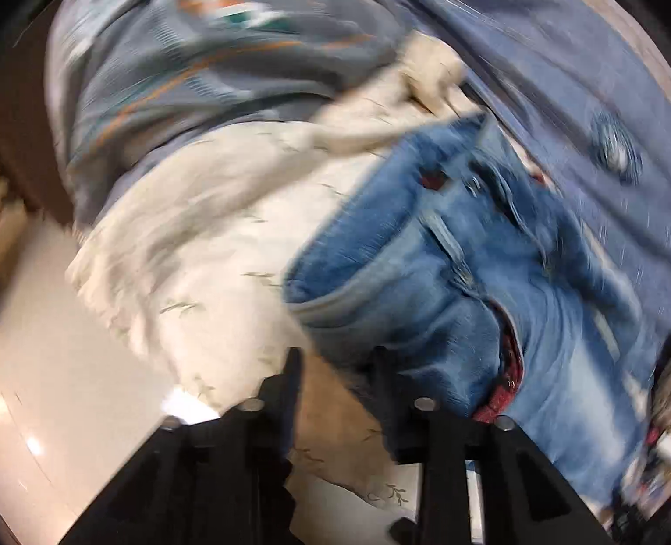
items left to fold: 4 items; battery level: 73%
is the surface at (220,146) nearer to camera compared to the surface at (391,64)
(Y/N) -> Y
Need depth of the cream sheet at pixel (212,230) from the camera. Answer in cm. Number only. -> 14.2
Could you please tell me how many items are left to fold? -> There are 4 items left to fold.
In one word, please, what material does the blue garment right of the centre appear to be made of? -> Denim
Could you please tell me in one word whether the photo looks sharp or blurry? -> Blurry
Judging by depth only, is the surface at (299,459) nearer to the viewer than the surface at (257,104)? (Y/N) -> Y
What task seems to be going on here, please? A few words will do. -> Handling or sorting laundry
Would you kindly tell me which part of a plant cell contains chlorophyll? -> The chloroplasts
